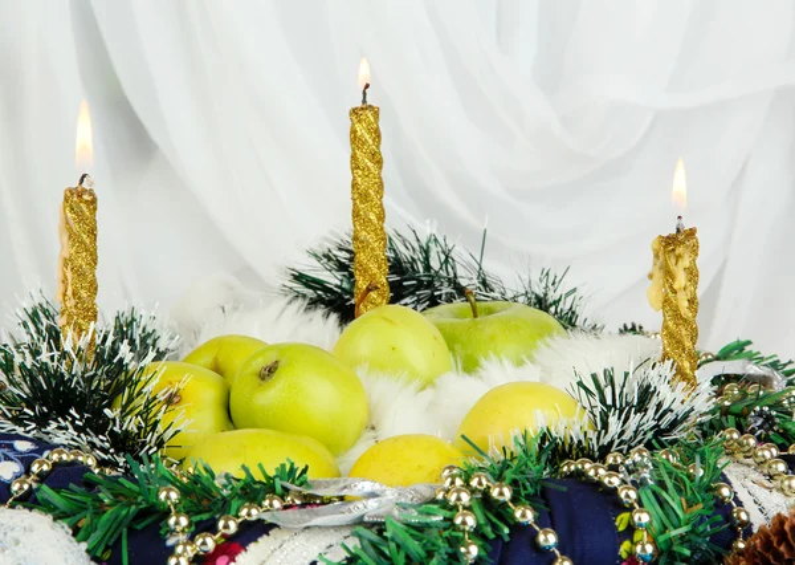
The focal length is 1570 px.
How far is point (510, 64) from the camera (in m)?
1.382
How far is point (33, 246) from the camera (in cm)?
131.6
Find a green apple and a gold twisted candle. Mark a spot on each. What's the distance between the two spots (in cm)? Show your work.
Green apple: pixel (261, 454), depth: about 73.9 cm
Gold twisted candle: pixel (369, 203), depth: about 94.0 cm
Gap across the image: about 13.6 cm
Depth gap = 94.0 - 73.9 = 20.1 cm
Straight-line distance = sqrt(gap across the image^2 + depth gap^2) = sqrt(13.6^2 + 20.1^2) = 24.3 cm
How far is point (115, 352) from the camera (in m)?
0.806
